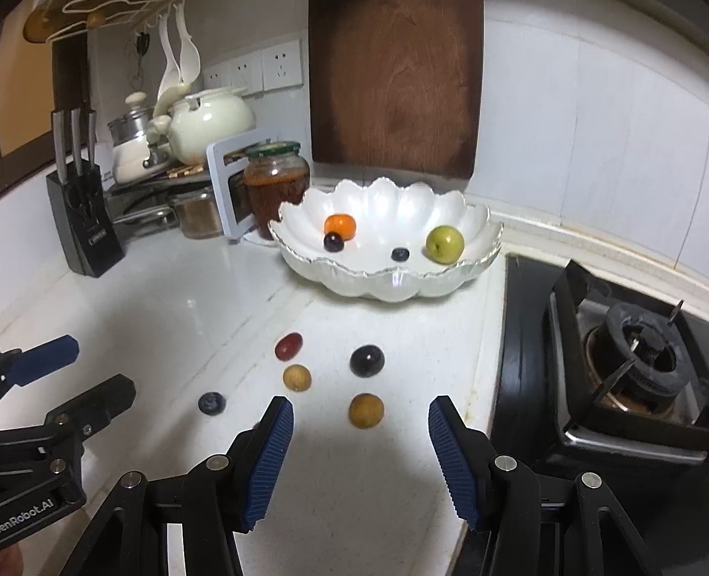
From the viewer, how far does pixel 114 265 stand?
0.480m

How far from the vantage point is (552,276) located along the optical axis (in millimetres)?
369

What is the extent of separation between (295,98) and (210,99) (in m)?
0.155

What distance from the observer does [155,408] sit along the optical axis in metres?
0.226

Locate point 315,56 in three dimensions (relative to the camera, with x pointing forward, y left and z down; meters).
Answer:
(0.399, 0.065, -0.377)

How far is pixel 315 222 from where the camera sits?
447 mm

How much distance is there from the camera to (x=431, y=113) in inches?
15.26

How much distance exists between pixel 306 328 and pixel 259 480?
0.790 feet

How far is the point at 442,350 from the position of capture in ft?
0.907

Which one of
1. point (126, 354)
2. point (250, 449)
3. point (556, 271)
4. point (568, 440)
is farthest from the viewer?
point (556, 271)

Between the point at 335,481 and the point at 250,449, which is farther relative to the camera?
the point at 335,481

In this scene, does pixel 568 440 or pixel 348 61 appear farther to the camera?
pixel 348 61

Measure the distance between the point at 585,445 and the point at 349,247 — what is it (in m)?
0.363

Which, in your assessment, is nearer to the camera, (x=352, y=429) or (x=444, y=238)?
(x=352, y=429)

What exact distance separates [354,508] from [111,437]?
22.7 centimetres

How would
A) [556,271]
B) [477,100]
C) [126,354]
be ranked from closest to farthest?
[126,354] → [477,100] → [556,271]

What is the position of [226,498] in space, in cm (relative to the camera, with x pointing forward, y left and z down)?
(6.1, 3.3, 5.2)

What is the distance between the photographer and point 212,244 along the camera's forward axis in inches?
19.65

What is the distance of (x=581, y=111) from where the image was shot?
1.000ft

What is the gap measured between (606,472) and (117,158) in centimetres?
83.8

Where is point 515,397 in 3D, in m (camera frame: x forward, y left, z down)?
(0.222, -0.134, 0.088)

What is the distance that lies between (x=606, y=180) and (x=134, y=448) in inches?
26.10

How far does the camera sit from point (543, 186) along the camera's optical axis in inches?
15.66
